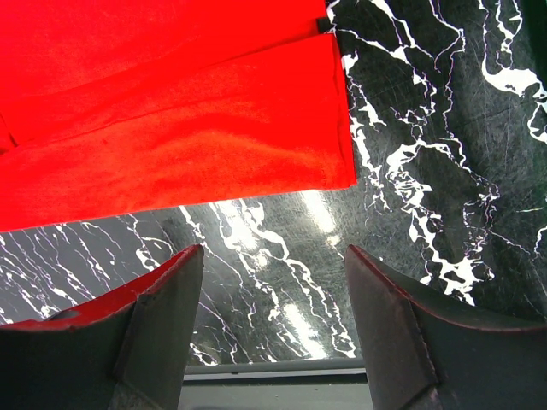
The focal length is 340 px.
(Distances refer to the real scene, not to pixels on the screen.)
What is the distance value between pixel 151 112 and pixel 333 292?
241 mm

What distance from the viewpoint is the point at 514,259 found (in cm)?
26.1

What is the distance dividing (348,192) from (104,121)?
0.235m

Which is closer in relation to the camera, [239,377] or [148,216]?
[148,216]

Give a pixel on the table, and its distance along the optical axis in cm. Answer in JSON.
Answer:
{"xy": [427, 171], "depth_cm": 24.9}

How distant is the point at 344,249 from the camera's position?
0.307 meters

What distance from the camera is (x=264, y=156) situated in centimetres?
27.9

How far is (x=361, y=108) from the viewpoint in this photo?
0.794 ft

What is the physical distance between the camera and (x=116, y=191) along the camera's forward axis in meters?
0.354

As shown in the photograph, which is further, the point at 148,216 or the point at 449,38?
the point at 148,216

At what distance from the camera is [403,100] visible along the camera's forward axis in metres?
0.230

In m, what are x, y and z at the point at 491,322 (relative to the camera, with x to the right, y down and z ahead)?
(0.042, 0.022, 0.065)

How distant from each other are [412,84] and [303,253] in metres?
0.174

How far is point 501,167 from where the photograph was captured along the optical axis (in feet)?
0.761

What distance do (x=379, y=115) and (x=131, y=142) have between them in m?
0.225

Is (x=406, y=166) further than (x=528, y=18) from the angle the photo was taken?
Yes

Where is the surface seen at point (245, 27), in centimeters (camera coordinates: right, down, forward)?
(-2.2, -12.8, 23.5)

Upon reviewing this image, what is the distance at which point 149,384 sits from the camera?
8.7 centimetres
